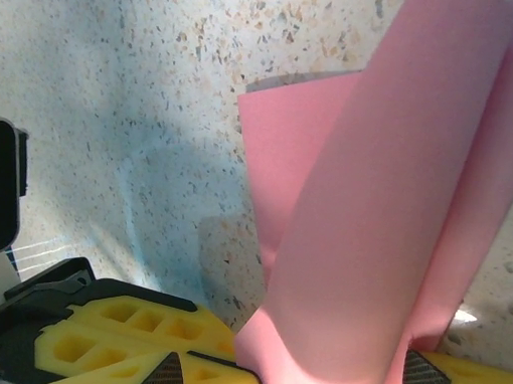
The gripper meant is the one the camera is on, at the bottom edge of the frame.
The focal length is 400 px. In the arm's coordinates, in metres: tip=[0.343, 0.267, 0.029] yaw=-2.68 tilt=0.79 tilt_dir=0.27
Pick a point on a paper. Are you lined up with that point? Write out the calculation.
Paper: pixel (357, 156)
Spot straight below the gripper: (303, 365)
Offset right in the picture ≈ 0.012 m
Offset up in the picture ≈ 0.051 m
Picture right, in the arm's axes = (cos(yaw), sin(yaw)) = (cos(-2.68), sin(-2.68)) = (-0.895, -0.445)
Picture up, in the arm's axes = (-sin(yaw), cos(yaw)) = (0.445, -0.895)
Move = offset right * picture right + offset up * picture up = 0.012 * (-0.895, -0.445) + 0.051 * (0.445, -0.895) = (0.012, -0.051) m
Goal = tip + move = (0.343, 0.267) + (0.012, -0.051) = (0.355, 0.216) m
Length of the move = sqrt(0.012^2 + (-0.051)^2) = 0.052 m
Lined up (within 0.02 m)? 0.052 >= 0.02, so no
